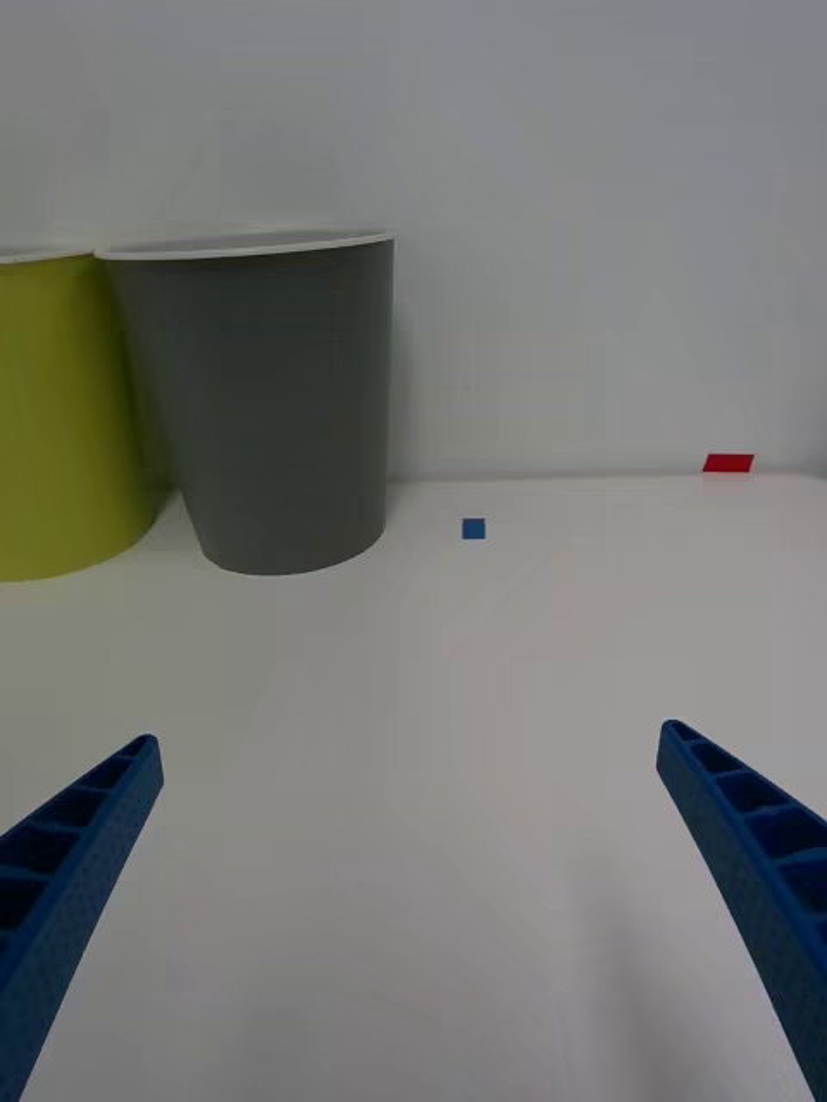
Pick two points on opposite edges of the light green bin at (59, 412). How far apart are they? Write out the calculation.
Real size ~ 24.6 cm
Opposite edges: (80, 257), (80, 569)
Apparent size = 569 - 257 = 312 px
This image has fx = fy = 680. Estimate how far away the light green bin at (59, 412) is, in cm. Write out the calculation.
Depth = focal length * real size / apparent size = 680 * 24.6 / 312 = 53.6 cm
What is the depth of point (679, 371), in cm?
59.4
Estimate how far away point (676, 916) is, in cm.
25.8
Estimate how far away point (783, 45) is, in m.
0.465
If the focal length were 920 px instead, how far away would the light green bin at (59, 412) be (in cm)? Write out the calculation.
Depth = focal length * real size / apparent size = 920 * 24.6 / 312 = 72.5 cm
